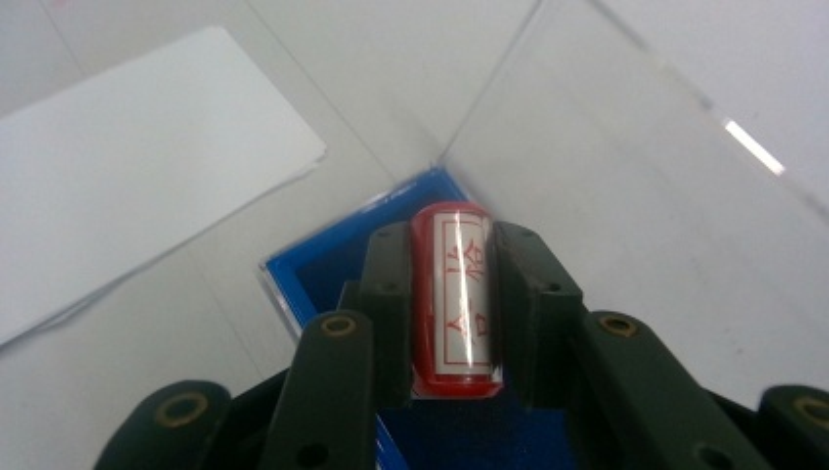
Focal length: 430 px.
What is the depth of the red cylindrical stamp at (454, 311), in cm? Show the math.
True size ~ 4.1 cm
Endpoints: (451, 202), (458, 396)
Apparent size = sqrt((458 - 451)**2 + (396 - 202)**2) = 194 px
Distance = focal length * true size / apparent size = 430 * 4.1 / 194 = 9.1 cm
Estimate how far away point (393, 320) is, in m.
0.077
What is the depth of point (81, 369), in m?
0.158
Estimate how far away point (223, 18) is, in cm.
23.0
